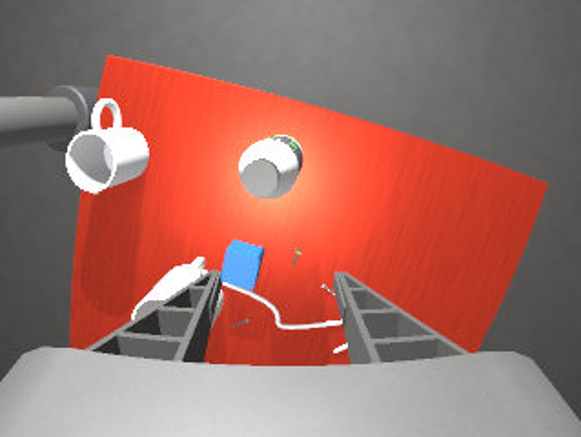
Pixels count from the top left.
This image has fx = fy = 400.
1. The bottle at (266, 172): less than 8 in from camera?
No
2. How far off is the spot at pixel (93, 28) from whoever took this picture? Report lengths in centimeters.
About 102.6 cm
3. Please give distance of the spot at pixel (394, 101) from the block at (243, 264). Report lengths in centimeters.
About 74.6 cm
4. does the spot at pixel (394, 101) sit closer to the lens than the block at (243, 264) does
No
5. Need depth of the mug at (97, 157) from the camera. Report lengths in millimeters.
About 464 mm
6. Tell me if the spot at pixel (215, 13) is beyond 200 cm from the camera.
No
